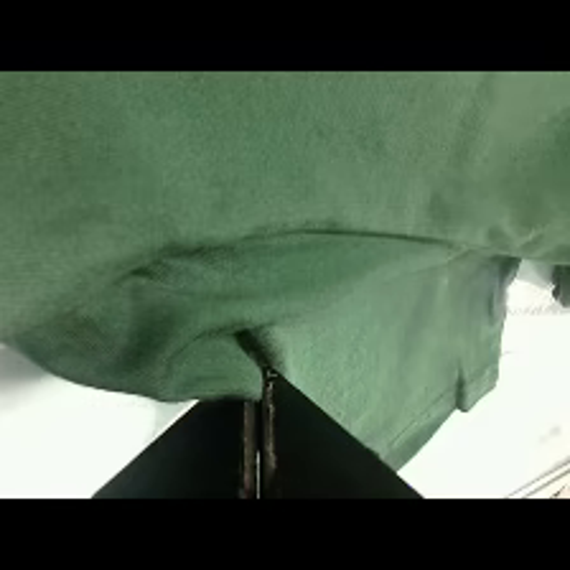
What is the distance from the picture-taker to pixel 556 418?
1.463 feet

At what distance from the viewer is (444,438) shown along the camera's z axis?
32.5cm

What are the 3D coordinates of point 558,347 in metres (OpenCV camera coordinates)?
(0.177, 0.032, 0.369)

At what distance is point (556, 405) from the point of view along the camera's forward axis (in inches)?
16.90

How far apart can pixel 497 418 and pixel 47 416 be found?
29.0 cm

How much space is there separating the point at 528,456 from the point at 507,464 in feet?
0.110

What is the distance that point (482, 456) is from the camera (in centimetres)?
38.3

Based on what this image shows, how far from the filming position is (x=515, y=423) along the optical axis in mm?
391

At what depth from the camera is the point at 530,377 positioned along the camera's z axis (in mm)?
364

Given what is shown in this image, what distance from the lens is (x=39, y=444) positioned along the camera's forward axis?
154 mm

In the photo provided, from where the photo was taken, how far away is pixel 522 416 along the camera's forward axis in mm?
393

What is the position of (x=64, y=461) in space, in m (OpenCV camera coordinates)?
(-0.053, 0.044, 0.162)

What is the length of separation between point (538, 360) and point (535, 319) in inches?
1.89

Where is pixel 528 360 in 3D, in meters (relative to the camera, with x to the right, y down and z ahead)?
(0.149, 0.037, 0.347)

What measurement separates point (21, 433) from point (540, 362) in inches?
12.17

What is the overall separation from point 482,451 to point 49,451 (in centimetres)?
29.7

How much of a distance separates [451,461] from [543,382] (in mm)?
86

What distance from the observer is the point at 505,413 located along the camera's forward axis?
368 mm
